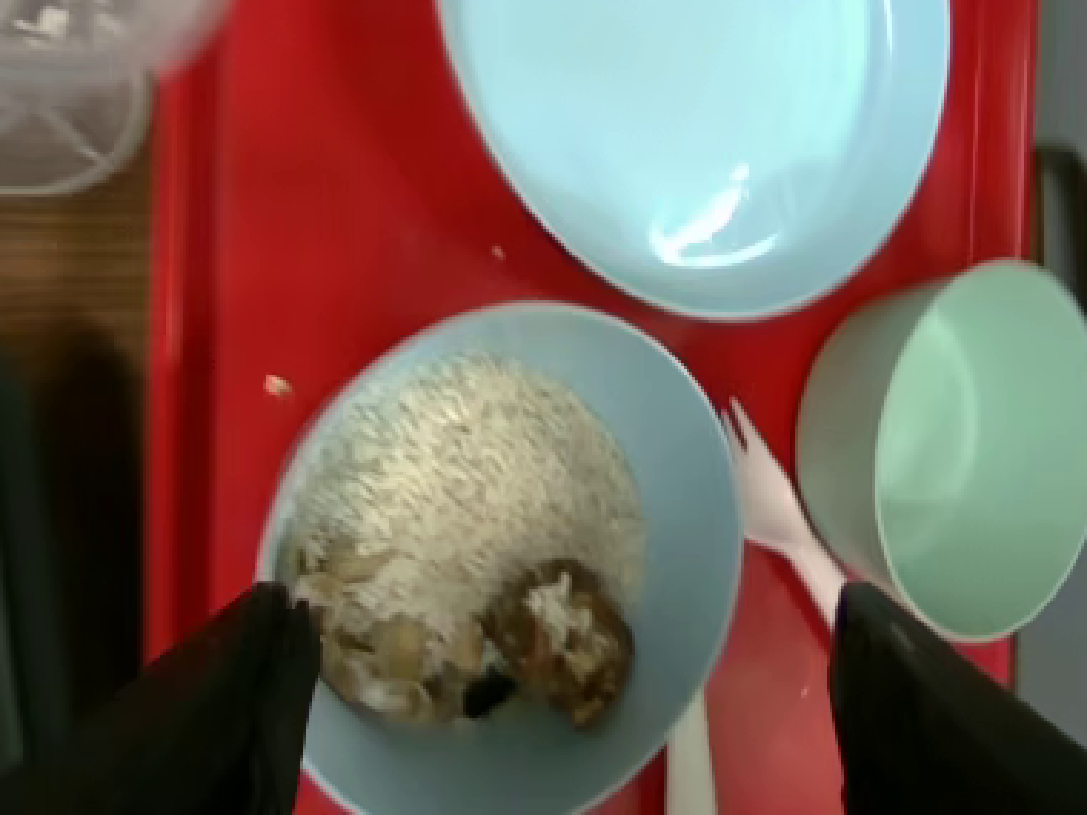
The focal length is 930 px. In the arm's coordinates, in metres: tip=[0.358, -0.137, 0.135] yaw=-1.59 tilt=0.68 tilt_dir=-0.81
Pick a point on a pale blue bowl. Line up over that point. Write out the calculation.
Pale blue bowl: at (504, 767)
Going straight down, the gripper lands at: (290, 457)
Error right in the picture ≈ 0.049 m
Error up in the picture ≈ -0.077 m
Picture right, in the arm's axes = (cos(yaw), sin(yaw)) = (cos(-1.59), sin(-1.59)) = (-0.019, -1.000)
Picture up, in the arm's axes = (-sin(yaw), cos(yaw)) = (1.000, -0.019)
Move = error right × picture right + error up × picture up = 0.049 × (-0.019, -1.000) + (-0.077) × (1.000, -0.019) = (-0.078, -0.048) m
Target = tip + move = (0.358, -0.137) + (-0.078, -0.048) = (0.280, -0.185) m
Distance to move = √((-0.078)² + (-0.048)²) = 0.092 m
Lined up to begin with (within 0.02 m)? 0.092 ≥ 0.02, so no
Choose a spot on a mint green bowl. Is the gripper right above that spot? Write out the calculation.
Mint green bowl: at (951, 438)
Going straight down, the gripper lands at: (290, 457)
Error right in the picture ≈ 0.245 m
Error up in the picture ≈ -0.015 m (measured in the arm's xy plane; from this camera angle, the point appears above the landing spot)
Picture right, in the arm's axes = (cos(yaw), sin(yaw)) = (cos(-1.59), sin(-1.59)) = (-0.019, -1.000)
Picture up, in the arm's axes = (-sin(yaw), cos(yaw)) = (1.000, -0.019)
Move = error right × picture right + error up × picture up = 0.245 × (-0.019, -1.000) + (-0.015) × (1.000, -0.019) = (-0.020, -0.245) m
Target = tip + move = (0.358, -0.137) + (-0.020, -0.245) = (0.338, -0.382) m
Distance to move = √((-0.020)² + (-0.245)²) = 0.246 m
Lined up (within 0.02 m)? 0.246 ≥ 0.02, so no
